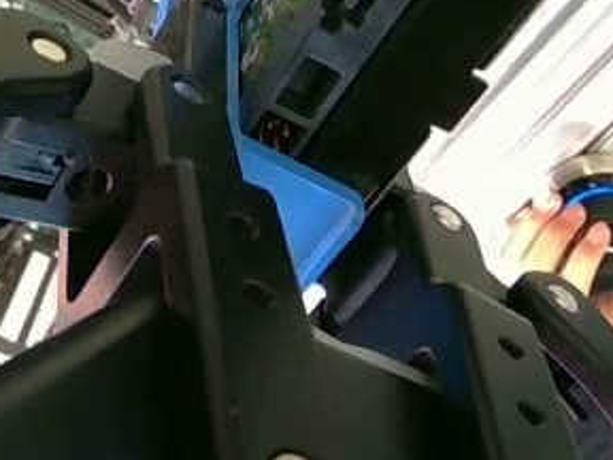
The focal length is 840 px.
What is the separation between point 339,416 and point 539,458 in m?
0.022

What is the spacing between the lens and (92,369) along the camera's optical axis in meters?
0.075

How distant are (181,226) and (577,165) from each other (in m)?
0.523

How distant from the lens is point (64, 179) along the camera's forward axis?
0.108 metres

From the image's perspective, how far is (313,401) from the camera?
76 millimetres

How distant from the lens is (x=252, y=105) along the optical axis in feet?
0.437

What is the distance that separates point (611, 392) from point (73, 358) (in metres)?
0.073

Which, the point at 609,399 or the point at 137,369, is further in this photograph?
the point at 609,399

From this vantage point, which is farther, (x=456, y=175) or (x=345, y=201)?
(x=456, y=175)

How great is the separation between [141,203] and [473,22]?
57mm

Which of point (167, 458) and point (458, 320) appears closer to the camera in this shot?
point (167, 458)

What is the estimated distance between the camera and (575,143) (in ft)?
1.878

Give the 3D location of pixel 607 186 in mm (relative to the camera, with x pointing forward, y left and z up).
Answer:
(564, -191, 29)

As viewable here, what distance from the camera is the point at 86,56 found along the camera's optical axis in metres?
0.110

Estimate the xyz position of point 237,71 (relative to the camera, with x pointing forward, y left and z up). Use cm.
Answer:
(13.6, 1.1, 2.6)

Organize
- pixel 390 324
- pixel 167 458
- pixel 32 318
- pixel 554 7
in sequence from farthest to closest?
pixel 32 318, pixel 554 7, pixel 390 324, pixel 167 458

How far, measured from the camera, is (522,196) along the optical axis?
600 mm

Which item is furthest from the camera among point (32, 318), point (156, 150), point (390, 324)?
point (32, 318)

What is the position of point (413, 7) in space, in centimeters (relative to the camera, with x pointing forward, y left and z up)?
(12.2, -1.6, 3.2)

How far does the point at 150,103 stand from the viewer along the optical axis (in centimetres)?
10.8

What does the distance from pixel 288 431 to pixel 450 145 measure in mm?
517

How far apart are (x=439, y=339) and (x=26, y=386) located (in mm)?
53

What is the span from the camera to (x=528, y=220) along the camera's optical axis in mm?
582
